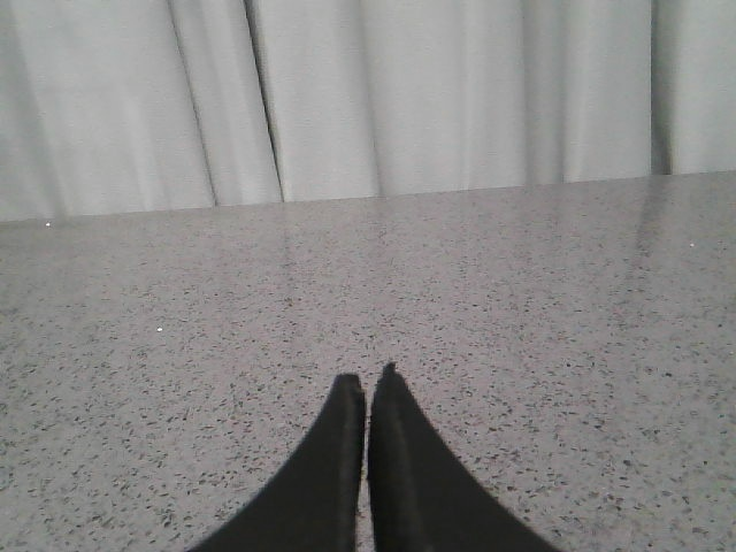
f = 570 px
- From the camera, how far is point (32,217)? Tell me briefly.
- Point (32,217) is at a depth of 24.4 inches.
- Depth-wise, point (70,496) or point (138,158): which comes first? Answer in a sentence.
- Of point (70,496) and point (138,158), the one in front from the camera's view is point (70,496).
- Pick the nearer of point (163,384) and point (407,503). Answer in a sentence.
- For point (163,384) versus point (407,503), closer to the camera is point (407,503).
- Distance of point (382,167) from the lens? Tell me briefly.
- The camera's distance to point (382,167) comes out to 25.1 inches.
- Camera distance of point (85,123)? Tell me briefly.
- The distance from the camera to point (85,123) is 23.0 inches.
